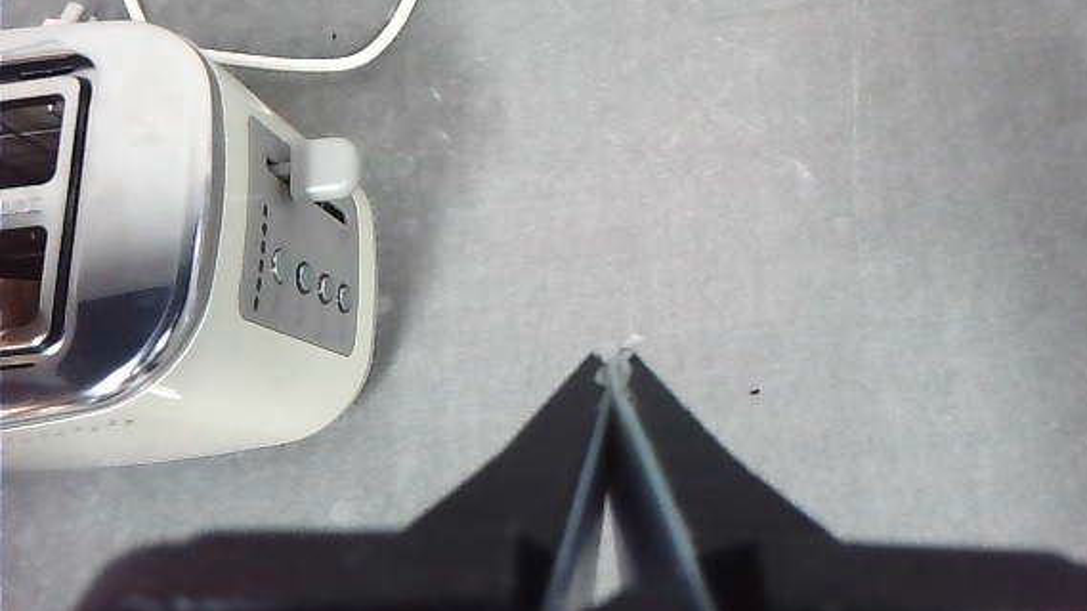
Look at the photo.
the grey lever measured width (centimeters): 3.5
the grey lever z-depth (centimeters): 35.4
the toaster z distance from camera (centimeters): 30.0
